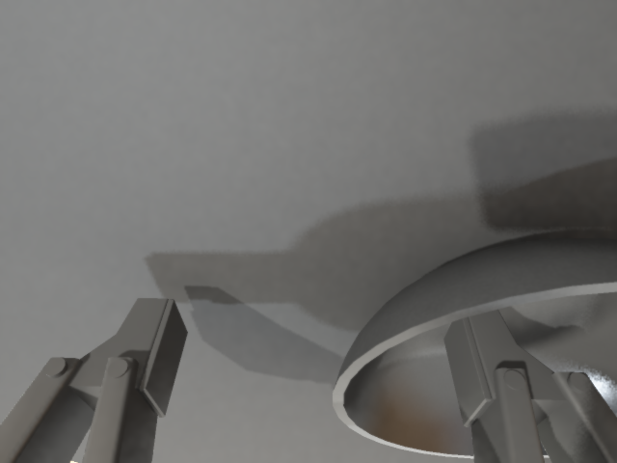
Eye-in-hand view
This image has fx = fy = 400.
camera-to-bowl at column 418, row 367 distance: 142 mm
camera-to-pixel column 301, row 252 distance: 112 mm
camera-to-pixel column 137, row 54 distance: 73 mm
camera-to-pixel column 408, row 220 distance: 102 mm
